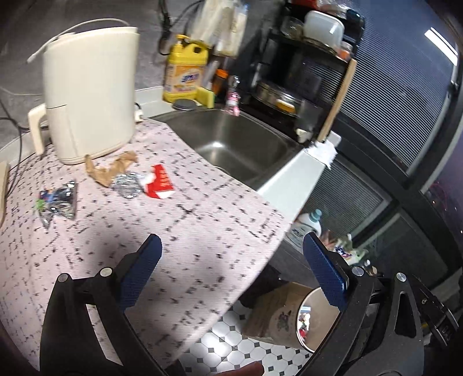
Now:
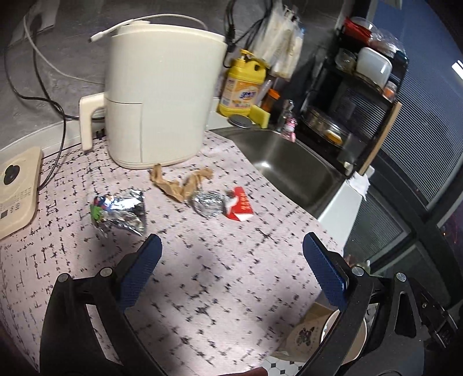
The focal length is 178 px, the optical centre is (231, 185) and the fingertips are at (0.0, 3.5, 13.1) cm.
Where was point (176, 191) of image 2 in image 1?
[102, 177]
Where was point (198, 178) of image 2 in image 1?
[120, 162]
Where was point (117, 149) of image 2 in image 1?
[59, 149]
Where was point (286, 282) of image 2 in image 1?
[208, 261]
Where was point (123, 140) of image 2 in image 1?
[62, 140]
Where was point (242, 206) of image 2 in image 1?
[161, 183]
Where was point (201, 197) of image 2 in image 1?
[118, 178]
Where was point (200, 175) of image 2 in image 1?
[123, 159]
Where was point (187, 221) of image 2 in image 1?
[111, 204]
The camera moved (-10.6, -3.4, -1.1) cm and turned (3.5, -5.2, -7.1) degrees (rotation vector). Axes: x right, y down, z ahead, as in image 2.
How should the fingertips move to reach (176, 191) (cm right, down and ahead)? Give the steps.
Same point in image 1: (102, 177)
Lens distortion: too large to triangulate
Depth ≈ 27.0 cm
Right of the camera ≈ -8.6 cm
Down from the camera ≈ 1.0 cm
From the fingertips = (right, down, depth) - fingertips = (-8.6, 1.0, 27.0) - (0.0, 3.5, 13.1) = (-8.6, -2.5, 13.9) cm
Between the fingers? no
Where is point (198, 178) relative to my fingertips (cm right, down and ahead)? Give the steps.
Same point in image 1: (120, 162)
Lens distortion: too large to triangulate
Depth ≈ 29.1 cm
Right of the camera = (x - centre x) × depth / focal length = (198 - 231) × 29.1 / 178 = -5.4 cm
Down from the camera = (y - centre y) × depth / focal length = (178 - 185) × 29.1 / 178 = -1.1 cm
From the fingertips = (right, down, depth) - fingertips = (-5.4, -1.1, 29.1) - (0.0, 3.5, 13.1) = (-5.4, -4.6, 16.0) cm
Between the fingers? no
